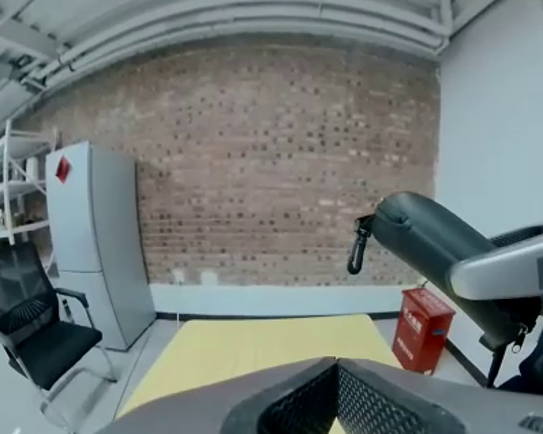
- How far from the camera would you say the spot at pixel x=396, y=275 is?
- 5.1 feet
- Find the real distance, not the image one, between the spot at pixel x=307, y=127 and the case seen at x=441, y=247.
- 5.4 feet
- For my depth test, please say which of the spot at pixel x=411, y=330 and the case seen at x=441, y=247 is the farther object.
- the spot at pixel x=411, y=330
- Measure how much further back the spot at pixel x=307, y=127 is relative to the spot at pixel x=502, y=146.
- 2.8 feet
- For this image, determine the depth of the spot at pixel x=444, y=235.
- 0.3 feet
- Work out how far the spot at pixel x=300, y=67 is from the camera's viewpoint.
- 5.0 feet
